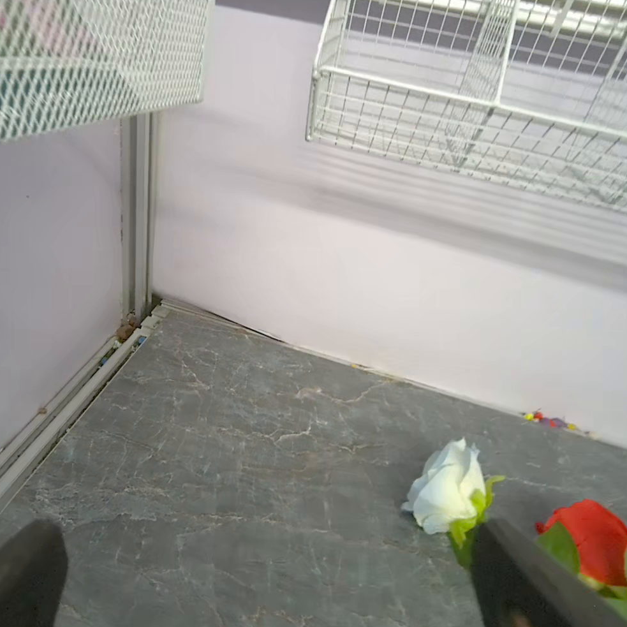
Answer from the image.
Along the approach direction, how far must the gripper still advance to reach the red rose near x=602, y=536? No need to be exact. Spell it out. Sixteen centimetres.
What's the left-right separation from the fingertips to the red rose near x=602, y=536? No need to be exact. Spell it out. Right by twenty-seven centimetres.
